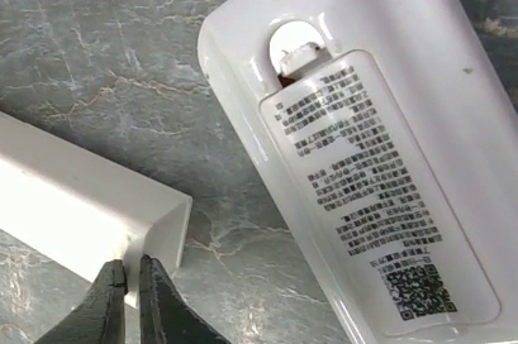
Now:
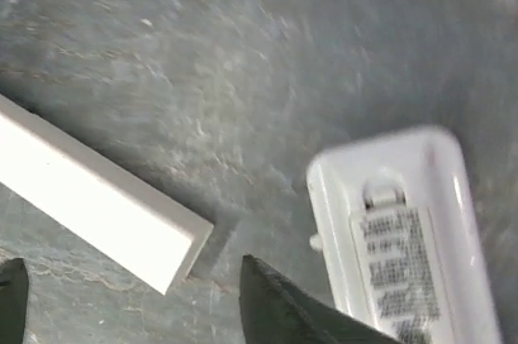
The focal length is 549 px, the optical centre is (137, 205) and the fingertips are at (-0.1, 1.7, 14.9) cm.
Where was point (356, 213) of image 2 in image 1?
[266, 99]
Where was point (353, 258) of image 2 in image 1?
[288, 172]
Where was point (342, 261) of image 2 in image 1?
[278, 180]
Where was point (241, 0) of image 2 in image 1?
out of view
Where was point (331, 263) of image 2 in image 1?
[267, 184]
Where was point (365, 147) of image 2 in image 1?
out of view
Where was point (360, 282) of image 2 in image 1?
[307, 208]
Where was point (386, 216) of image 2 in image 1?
[310, 90]
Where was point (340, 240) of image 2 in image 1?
[265, 149]
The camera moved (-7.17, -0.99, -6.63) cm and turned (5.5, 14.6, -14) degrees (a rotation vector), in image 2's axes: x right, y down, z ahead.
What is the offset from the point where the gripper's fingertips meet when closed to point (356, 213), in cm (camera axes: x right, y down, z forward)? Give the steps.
Same point in image 1: (266, 99)
Lens distortion: small
Corrected for the turn = (266, 99) rotated by (-5.5, -14.6, 14) degrees = (139, 171)
Shift in x = 139 - 356 = -217 px
Pixels from centre = 139 - 137 = 2 px
Depth = (focal length * move right - pixels from centre * move ahead) / shift = (549 * (-7.17) - 2 * (-6.63)) / (-217) = (-3936.33 - (-13.26)) / (-217) = -3923.07 / (-217) = 18.1 cm
Right of the camera = (x - centre x) * depth / focal length = (356 - 137) * 18.1 / 549 = 7.2 cm
Down from the camera = (y - centre y) * depth / focal length = (213 - 205) * 18.1 / 549 = 0.3 cm
Offset = (right, down, depth) - fingertips = (7.2, 0.3, 18.1) - (-0.1, 1.7, 14.9) = (7.3, -1.4, 3.2) cm
Would closing now pinch that exact spot? no
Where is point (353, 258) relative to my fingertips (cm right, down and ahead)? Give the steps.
Same point in image 1: (288, 172)
Lens distortion: small
Corrected for the turn = (288, 172) rotated by (-5.5, -14.6, 14) degrees = (143, 244)
Shift in x = 143 - 353 = -210 px
Pixels from centre = 143 - 137 = 6 px
Depth = (focal length * move right - pixels from centre * move ahead) / shift = (549 * (-7.17) - 6 * (-6.63)) / (-210) = (-3936.33 - (-39.78)) / (-210) = -3896.55 / (-210) = 18.6 cm
Right of the camera = (x - centre x) * depth / focal length = (353 - 137) * 18.6 / 549 = 7.3 cm
Down from the camera = (y - centre y) * depth / focal length = (258 - 205) * 18.6 / 549 = 1.8 cm
Offset = (right, down, depth) - fingertips = (7.3, 1.8, 18.6) - (-0.1, 1.7, 14.9) = (7.4, 0.1, 3.7) cm
Would closing now pinch that exact spot? no
